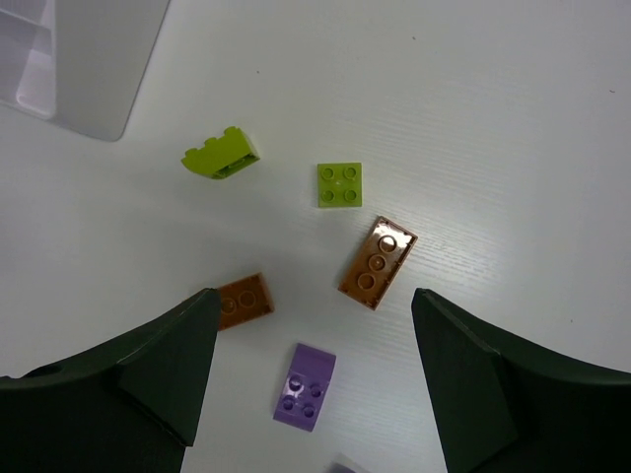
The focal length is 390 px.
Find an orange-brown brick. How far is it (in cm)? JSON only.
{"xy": [385, 251], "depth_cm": 28.5}
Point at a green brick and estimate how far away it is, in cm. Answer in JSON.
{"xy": [338, 177], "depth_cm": 27.7}
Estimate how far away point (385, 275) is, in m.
0.287
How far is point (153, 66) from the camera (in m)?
0.297
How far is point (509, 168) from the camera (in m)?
0.289
